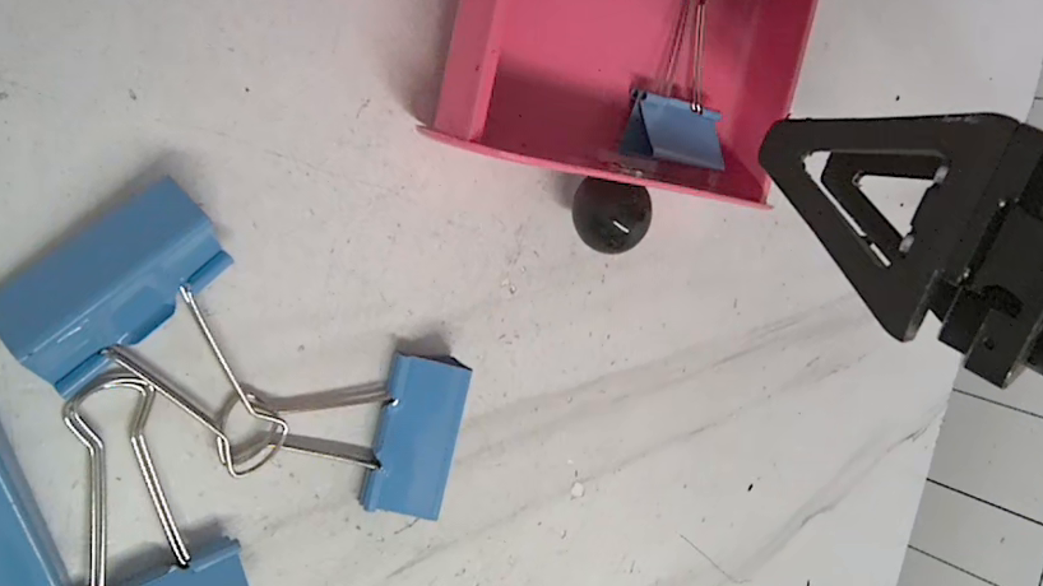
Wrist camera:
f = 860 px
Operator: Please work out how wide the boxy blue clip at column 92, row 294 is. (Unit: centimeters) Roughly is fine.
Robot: 3 cm
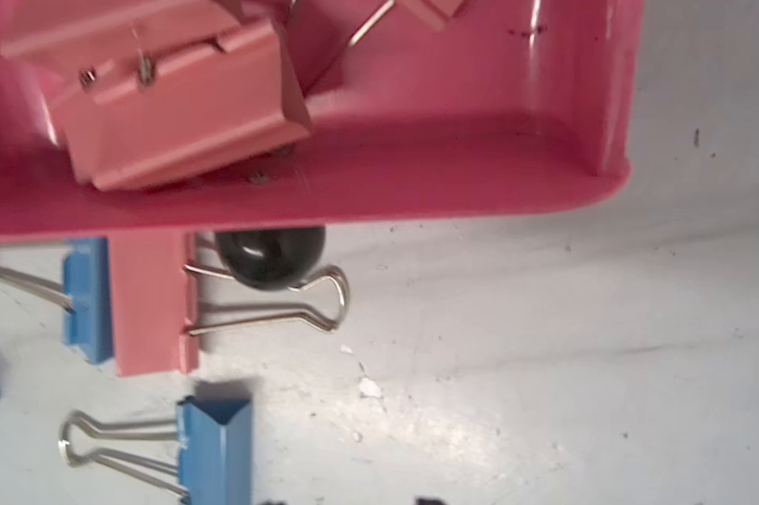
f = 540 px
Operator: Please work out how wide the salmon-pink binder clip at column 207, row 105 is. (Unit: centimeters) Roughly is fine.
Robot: 3 cm
